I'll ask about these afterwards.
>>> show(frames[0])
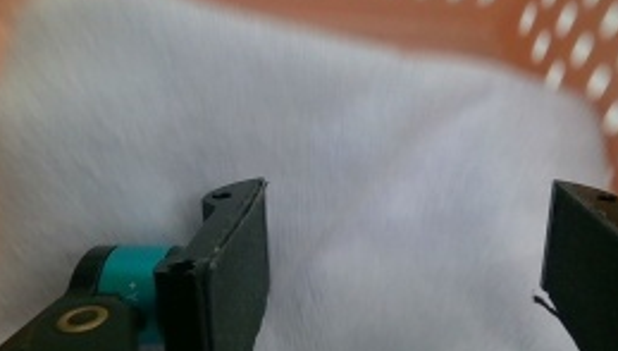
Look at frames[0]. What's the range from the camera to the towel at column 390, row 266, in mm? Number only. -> 161
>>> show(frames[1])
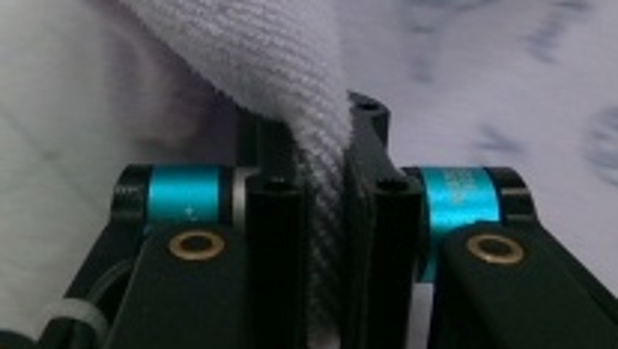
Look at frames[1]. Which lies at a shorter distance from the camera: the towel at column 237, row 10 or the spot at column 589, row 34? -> towel at column 237, row 10
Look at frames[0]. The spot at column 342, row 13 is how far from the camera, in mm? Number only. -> 215
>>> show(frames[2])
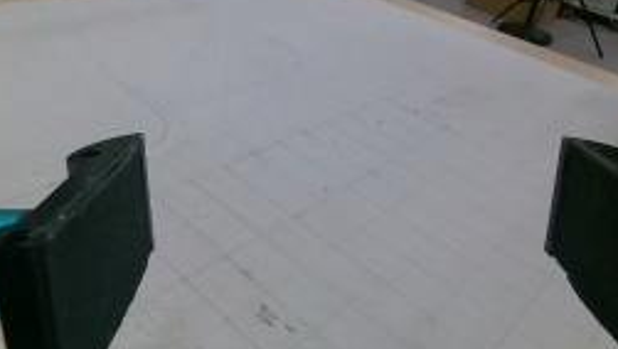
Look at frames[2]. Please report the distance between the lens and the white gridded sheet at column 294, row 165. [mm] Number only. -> 272
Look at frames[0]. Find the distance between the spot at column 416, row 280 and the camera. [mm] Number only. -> 161
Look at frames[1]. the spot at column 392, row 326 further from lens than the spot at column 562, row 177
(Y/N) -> N.
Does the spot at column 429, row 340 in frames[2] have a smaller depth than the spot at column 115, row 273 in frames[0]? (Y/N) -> N.
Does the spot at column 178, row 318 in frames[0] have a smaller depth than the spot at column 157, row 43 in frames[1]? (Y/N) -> Y.
